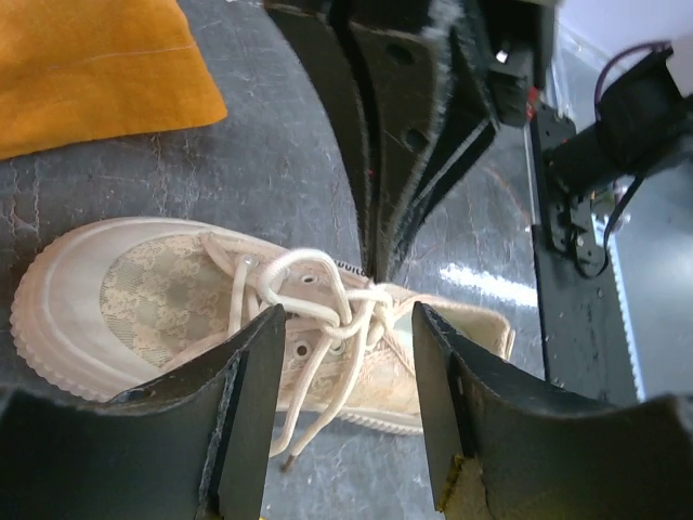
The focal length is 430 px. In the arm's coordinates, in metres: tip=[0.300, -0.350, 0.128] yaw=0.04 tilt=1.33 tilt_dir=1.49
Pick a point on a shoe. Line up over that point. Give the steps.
Shoe: at (126, 298)
Spot straight below the gripper: (297, 348)
Gap right in the image ~ -0.074 m
Gap up in the image ~ 0.017 m
Image right, in the arm's axes = (cos(yaw), sin(yaw)) = (cos(0.04), sin(0.04)) = (0.999, 0.040)
Image up, in the arm's axes = (-sin(yaw), cos(yaw)) = (-0.040, 0.999)
Move = gap right * image right + gap up * image up = -0.074 * (0.999, 0.040) + 0.017 * (-0.040, 0.999) = (-0.075, 0.014) m
New position = tip + move = (0.300, -0.350) + (-0.075, 0.014) = (0.225, -0.336) m
Distance to move = sqrt((-0.075)**2 + 0.014**2) = 0.076 m
Lined up already (within 0.02 m)? 0.076 >= 0.02, so no
